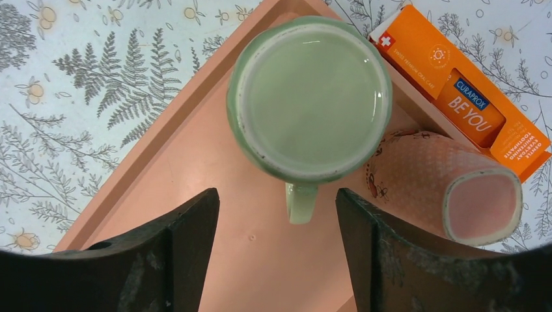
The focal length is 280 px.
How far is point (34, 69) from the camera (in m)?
0.222
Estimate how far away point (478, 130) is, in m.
0.223
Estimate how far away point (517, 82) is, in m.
0.238
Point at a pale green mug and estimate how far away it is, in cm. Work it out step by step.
Pixel: (309, 94)
Edge pixels: (252, 160), (366, 40)
Size in pixels = √((366 - 252)² + (160 - 40)²) = 166 px
Physical size ≈ 7.6 cm
Distance = focal length × physical size / size in pixels = 280 × 7.6 / 166 = 12.8 cm
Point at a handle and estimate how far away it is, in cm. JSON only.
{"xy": [299, 193], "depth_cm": 15.7}
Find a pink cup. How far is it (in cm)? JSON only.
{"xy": [439, 185], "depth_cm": 14.7}
